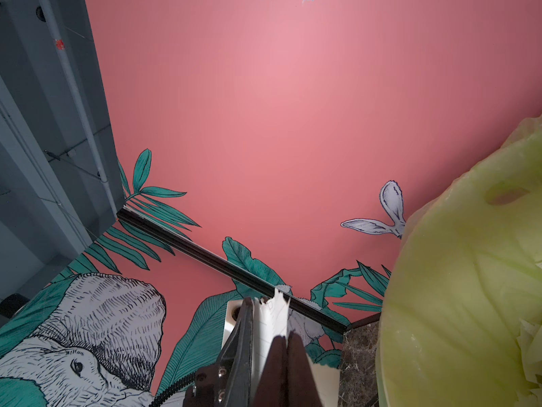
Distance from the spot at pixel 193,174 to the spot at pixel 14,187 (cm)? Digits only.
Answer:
258.4
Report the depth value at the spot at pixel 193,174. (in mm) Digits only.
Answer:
642
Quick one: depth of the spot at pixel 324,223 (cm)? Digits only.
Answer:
56.4
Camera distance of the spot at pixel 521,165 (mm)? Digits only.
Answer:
185
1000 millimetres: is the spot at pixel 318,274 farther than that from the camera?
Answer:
No
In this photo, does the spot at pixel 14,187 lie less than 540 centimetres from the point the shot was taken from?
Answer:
Yes
